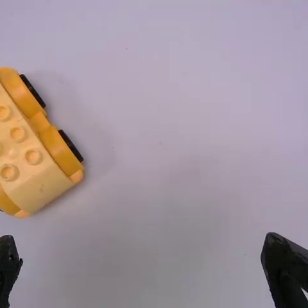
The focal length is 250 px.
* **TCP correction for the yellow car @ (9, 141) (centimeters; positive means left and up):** +7.5, +1.8
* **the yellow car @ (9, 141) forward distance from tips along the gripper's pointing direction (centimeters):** 6.2
